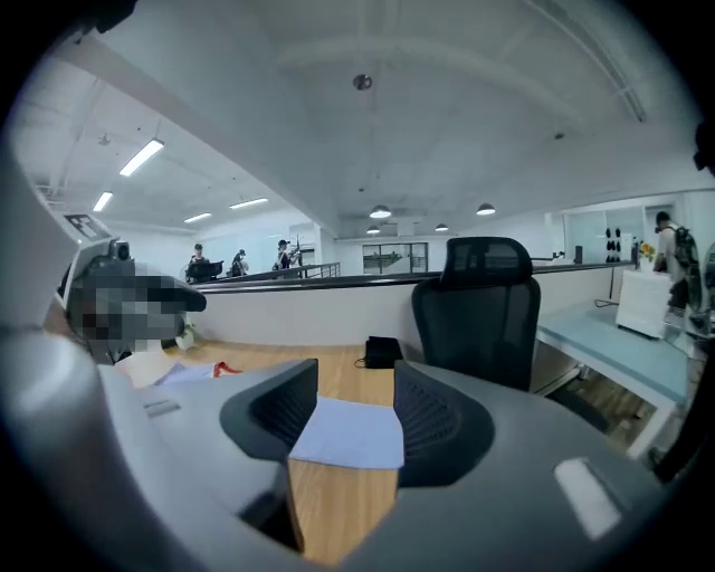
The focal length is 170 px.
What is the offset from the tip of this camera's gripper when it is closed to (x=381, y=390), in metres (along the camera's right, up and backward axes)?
(0.069, -0.237, -0.284)

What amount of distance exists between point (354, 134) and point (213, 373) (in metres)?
3.854

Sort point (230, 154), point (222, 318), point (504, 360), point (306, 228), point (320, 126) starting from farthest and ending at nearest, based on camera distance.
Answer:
point (306, 228), point (320, 126), point (230, 154), point (222, 318), point (504, 360)

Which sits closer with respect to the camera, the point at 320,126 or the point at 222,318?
the point at 222,318

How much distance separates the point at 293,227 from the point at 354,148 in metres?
2.935

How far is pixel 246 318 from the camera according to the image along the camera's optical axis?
64.1 centimetres

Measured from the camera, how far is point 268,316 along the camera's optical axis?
638 millimetres

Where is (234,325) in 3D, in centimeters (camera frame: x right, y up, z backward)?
(-55.5, -20.9, -64.5)

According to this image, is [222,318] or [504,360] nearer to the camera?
[504,360]

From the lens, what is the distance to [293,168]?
2213mm

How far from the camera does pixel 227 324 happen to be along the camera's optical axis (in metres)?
0.645

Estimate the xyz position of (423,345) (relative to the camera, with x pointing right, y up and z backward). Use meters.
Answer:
(0.221, -0.222, -0.520)

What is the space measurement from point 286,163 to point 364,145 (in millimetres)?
1947

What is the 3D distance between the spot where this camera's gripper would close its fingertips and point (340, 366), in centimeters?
46.5

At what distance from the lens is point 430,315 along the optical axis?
1.722ft

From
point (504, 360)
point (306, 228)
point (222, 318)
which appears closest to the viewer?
point (504, 360)

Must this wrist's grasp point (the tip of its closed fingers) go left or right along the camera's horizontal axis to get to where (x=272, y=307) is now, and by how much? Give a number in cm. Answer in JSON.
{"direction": "left", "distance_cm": 33.9}

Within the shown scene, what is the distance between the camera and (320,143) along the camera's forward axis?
9.242 ft

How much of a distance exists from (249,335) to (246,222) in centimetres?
558.8

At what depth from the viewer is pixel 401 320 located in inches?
25.09

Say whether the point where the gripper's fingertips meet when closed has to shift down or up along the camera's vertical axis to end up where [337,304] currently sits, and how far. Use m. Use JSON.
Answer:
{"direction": "down", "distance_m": 0.043}

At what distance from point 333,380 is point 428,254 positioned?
665.5cm

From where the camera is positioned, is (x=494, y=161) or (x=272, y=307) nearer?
(x=272, y=307)

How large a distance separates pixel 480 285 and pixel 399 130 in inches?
138.95

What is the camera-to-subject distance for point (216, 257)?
476.8cm

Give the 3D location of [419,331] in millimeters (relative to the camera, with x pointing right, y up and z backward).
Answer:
(207, -175, -533)

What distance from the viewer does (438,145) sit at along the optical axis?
2886 mm
